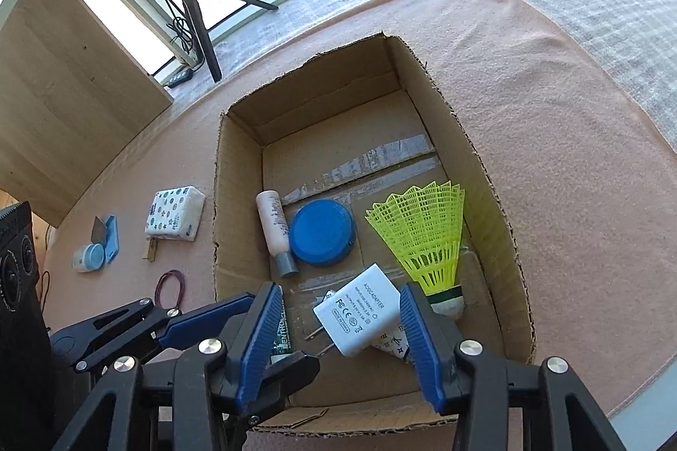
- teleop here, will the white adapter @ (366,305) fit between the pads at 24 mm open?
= no
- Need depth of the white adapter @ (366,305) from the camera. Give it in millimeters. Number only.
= 158
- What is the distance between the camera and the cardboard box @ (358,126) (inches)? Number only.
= 10
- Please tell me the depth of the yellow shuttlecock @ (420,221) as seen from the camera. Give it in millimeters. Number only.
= 163
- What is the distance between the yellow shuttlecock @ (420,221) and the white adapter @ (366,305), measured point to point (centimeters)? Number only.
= 5
